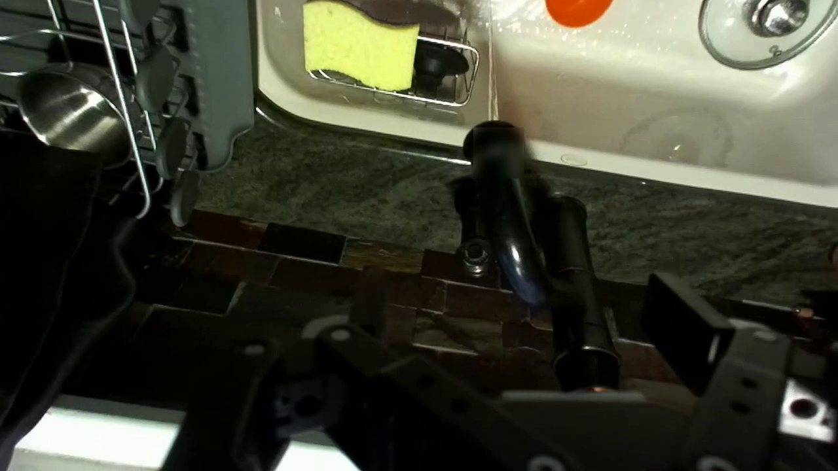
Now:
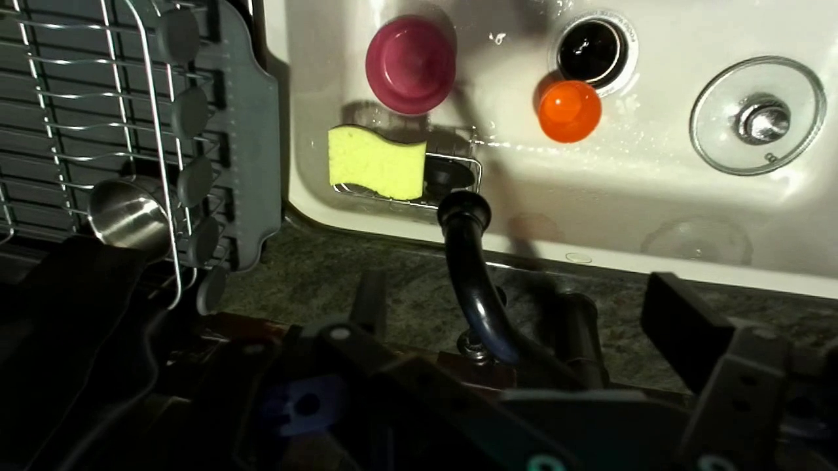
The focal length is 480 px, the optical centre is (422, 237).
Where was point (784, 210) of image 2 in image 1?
[775, 107]
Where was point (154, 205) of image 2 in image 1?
[100, 98]
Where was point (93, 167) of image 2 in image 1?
[11, 44]
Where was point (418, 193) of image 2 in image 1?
[406, 84]
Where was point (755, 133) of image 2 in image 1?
[769, 24]
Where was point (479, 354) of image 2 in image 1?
[478, 268]
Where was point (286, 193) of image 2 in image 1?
[256, 81]
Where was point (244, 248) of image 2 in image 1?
[213, 145]
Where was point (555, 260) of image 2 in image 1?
[550, 162]
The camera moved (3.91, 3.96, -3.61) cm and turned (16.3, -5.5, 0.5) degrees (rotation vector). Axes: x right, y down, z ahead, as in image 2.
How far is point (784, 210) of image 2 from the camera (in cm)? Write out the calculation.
Match in image 1: (775, 107)
Lens distortion: small
Corrected for the turn = (775, 107) rotated by (-16.3, 5.5, -0.5) degrees = (835, 239)
Shift in x = 835 − 784 = 51 px
Pixels from centre = 835 − 422 = 413 px
Depth = (focal length × move right − pixels from centre × move ahead) ÷ shift = (480 × 3.91 − 413 × (-3.61)) ÷ 51 = (1876.8 − (-1490.93)) ÷ 51 = 3367.73 ÷ 51 = 66.0 cm
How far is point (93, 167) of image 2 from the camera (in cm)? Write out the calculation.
Match in image 1: (11, 44)
Lens distortion: small
Corrected for the turn = (11, 44) rotated by (-16.3, 5.5, -0.5) degrees = (107, 201)
Shift in y = 201 − 167 = 34 px
Pixels from centre = 201 − 237 = -36 px
Depth = (focal length × move down − pixels from centre × move ahead) ÷ shift = (480 × 3.96 − (-36) × (-3.61)) ÷ 34 = (1900.8 − 129.96) ÷ 34 = 1770.84 ÷ 34 = 52.1 cm
